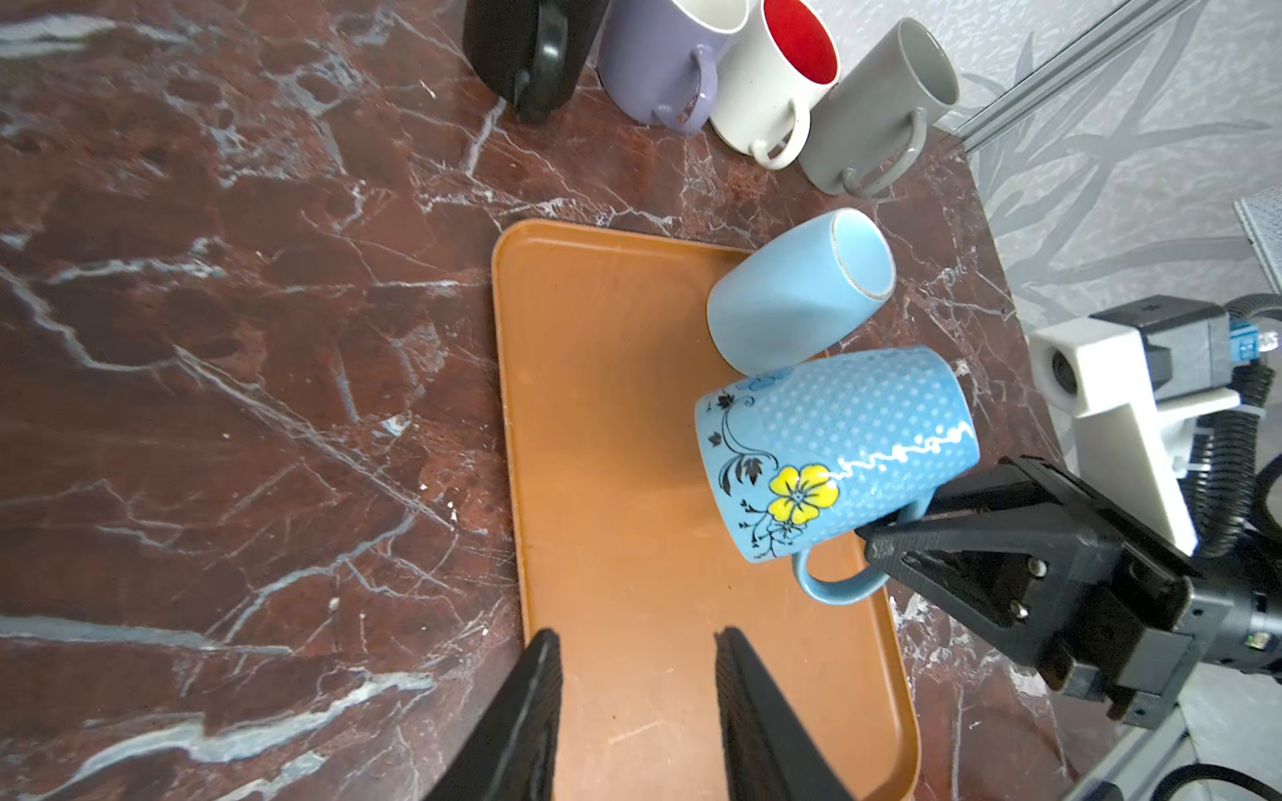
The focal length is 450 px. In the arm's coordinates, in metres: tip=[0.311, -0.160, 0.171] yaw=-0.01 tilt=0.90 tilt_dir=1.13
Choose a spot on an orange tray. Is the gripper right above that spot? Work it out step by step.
Orange tray: at (638, 579)
Where the gripper would land: (487, 603)
Error right in the picture ≈ 0.085 m
Error up in the picture ≈ 0.009 m
Picture right, in the arm's axes = (cos(yaw), sin(yaw)) = (cos(-0.01), sin(-0.01)) = (1.000, -0.010)
Picture up, in the arm's axes = (-sin(yaw), cos(yaw)) = (0.010, 1.000)
Move = error right × picture right + error up × picture up = 0.085 × (1.000, -0.010) + 0.009 × (0.010, 1.000) = (0.085, 0.008) m
New position = tip + move = (0.311, -0.160) + (0.085, 0.008) = (0.396, -0.152) m
Length of the move = √(0.085² + 0.008²) = 0.085 m
Lined up (within 0.02 m)? 0.085 ≥ 0.02, so no
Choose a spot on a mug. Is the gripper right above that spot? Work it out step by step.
Mug: at (834, 440)
Where the gripper would land: (487, 603)
Error right in the picture ≈ 0.107 m
Error up in the picture ≈ 0.061 m
Picture right, in the arm's axes = (cos(yaw), sin(yaw)) = (cos(-0.01), sin(-0.01)) = (1.000, -0.010)
Picture up, in the arm's axes = (-sin(yaw), cos(yaw)) = (0.010, 1.000)
Move = error right × picture right + error up × picture up = 0.107 × (1.000, -0.010) + 0.061 × (0.010, 1.000) = (0.108, 0.060) m
New position = tip + move = (0.311, -0.160) + (0.108, 0.060) = (0.419, -0.100) m
Length of the move = √(0.108² + 0.060²) = 0.124 m
Lined up (within 0.02 m)? 0.124 ≥ 0.02, so no
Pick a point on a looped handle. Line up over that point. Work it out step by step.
Looped handle: at (798, 135)
Where the gripper would land: (487, 603)
Error right in the picture ≈ 0.194 m
Error up in the picture ≈ 0.315 m
Picture right, in the arm's axes = (cos(yaw), sin(yaw)) = (cos(-0.01), sin(-0.01)) = (1.000, -0.010)
Picture up, in the arm's axes = (-sin(yaw), cos(yaw)) = (0.010, 1.000)
Move = error right × picture right + error up × picture up = 0.194 × (1.000, -0.010) + 0.315 × (0.010, 1.000) = (0.197, 0.313) m
New position = tip + move = (0.311, -0.160) + (0.197, 0.313) = (0.508, 0.153) m
Length of the move = √(0.197² + 0.313²) = 0.370 m
Already lined up (within 0.02 m)? 0.370 ≥ 0.02, so no
